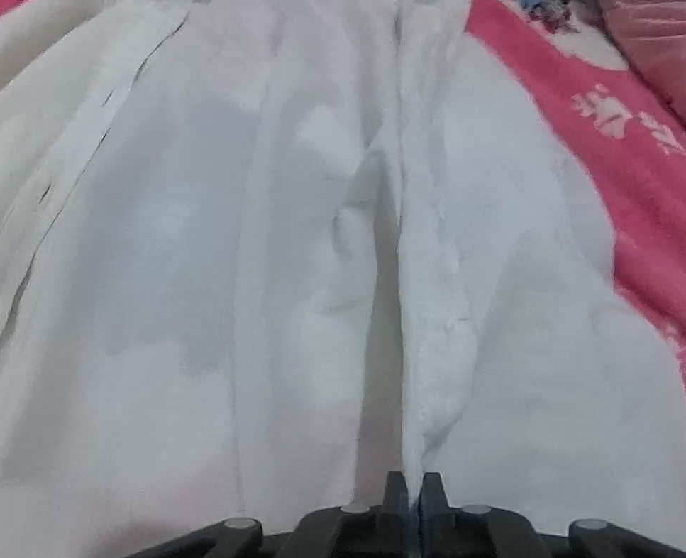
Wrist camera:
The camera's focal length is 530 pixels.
distant one of the white button shirt @ (236, 245), the pink floral bedspread @ (640, 131)	pink floral bedspread
more distant of the spot at pixel (344, 363) / the spot at pixel (621, 54)	spot at pixel (621, 54)
the spot at pixel (267, 354) depth (centimetres)	21
the spot at pixel (114, 88) depth (centimetres)	25
closest between the spot at pixel (337, 401) and the spot at pixel (167, 497)	spot at pixel (167, 497)
the spot at pixel (252, 239) camera range (centimetres)	23
straight-line distance the pink floral bedspread @ (640, 131) to the spot at pixel (167, 497) (centimetres)	38
